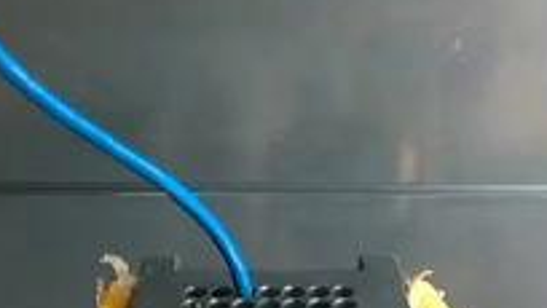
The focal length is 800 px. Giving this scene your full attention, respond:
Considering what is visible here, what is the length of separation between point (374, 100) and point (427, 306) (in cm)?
12.5

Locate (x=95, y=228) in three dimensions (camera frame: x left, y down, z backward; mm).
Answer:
(59, 25, -263)

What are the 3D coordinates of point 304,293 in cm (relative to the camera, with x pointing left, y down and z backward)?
(-0.5, 2.1, -12.3)

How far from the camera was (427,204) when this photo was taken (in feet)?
0.82

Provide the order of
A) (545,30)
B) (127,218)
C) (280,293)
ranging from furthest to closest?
(127,218)
(545,30)
(280,293)

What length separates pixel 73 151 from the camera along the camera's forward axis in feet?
0.85

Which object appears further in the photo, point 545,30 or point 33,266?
point 33,266

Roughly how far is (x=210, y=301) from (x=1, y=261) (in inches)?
6.69

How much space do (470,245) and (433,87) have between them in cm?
5.0

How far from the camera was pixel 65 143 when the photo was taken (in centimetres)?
26.1

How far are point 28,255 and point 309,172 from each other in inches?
3.89

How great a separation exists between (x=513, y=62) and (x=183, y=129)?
0.333ft

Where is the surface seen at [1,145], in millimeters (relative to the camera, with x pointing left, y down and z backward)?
(89, -3, -263)

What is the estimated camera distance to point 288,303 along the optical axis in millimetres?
121

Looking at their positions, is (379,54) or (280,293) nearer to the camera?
(280,293)

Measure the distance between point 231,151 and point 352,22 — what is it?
5.4 centimetres

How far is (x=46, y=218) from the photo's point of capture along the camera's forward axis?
0.27m

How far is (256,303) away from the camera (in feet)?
0.39

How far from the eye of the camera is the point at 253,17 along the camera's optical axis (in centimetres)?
24.8

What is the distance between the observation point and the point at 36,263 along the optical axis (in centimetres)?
26.7

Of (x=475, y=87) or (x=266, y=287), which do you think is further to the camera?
(x=475, y=87)

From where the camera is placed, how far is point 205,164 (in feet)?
0.84

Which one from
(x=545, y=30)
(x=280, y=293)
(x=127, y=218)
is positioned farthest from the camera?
(x=127, y=218)
